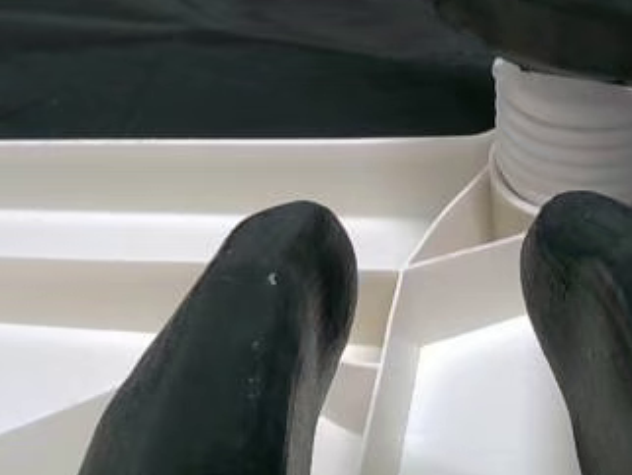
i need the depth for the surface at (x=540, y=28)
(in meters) 0.154 meters.
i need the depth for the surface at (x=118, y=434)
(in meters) 0.064 meters.
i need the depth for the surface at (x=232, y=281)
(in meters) 0.076 meters.
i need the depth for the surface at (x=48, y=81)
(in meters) 0.342 meters.
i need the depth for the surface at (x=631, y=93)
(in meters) 0.171 meters.
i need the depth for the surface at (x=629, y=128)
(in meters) 0.177 meters.
